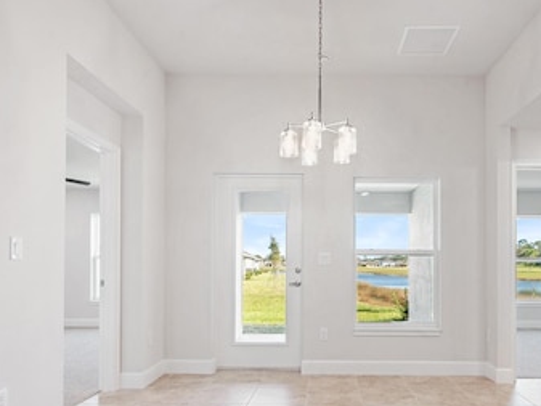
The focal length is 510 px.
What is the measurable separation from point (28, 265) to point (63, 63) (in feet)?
4.10

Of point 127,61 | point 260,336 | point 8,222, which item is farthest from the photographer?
point 260,336

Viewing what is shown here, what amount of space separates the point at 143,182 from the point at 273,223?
4.34 feet

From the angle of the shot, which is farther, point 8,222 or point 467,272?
point 467,272

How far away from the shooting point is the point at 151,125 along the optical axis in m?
4.86

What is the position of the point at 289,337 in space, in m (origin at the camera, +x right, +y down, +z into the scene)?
(0.20, 1.38, 5.05)

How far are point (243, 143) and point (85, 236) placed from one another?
5.87 meters

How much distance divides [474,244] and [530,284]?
5.00m

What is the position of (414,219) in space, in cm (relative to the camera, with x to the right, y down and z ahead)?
(147, 17, 502)

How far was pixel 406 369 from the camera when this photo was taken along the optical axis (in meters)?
4.70

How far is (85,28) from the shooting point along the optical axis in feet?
11.8

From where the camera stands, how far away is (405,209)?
5.04 metres

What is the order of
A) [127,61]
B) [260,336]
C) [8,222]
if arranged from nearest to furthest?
[8,222]
[127,61]
[260,336]

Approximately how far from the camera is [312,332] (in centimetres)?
486

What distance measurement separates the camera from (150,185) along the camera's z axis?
15.7 feet

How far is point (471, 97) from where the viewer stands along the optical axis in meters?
4.94

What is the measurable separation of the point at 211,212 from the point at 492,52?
295cm

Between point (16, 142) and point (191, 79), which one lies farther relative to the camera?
point (191, 79)

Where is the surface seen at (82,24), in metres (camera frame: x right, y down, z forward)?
(-1.18, -1.12, 3.56)

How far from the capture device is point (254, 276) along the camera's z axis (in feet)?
17.0

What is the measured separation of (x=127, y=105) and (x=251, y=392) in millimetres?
2543

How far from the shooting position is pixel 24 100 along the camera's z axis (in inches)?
114

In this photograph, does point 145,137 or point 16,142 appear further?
point 145,137
